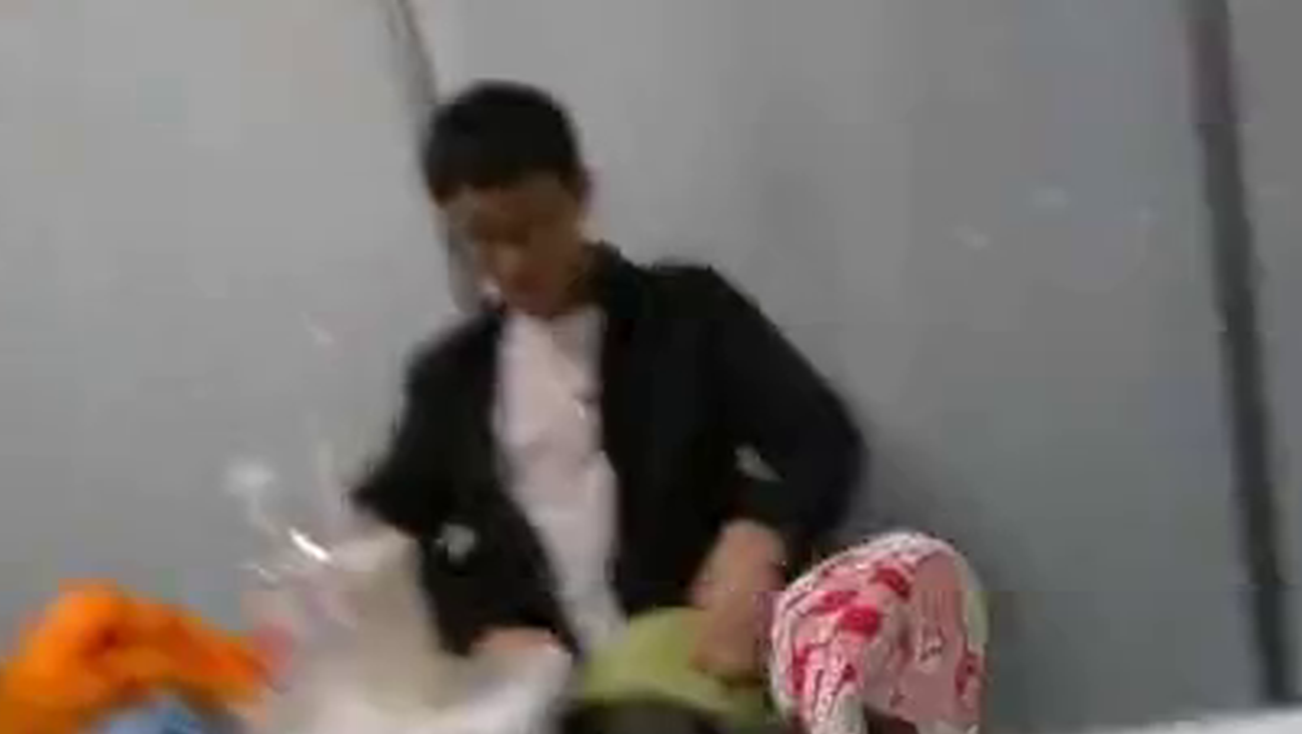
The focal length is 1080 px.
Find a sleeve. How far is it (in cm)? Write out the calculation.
Location: (793, 420)
Edge pixels: (734, 419), (843, 402)
Apparent size = √((843 - 734)² + (419 - 402)²) = 110 px
True size ≈ 11.5 cm
Distance from the camera = focal length × true size / apparent size = 1080 × 11.5 / 110 = 112.9 cm
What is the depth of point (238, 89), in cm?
172.7
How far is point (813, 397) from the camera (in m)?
1.106
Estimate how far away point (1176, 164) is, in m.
1.702
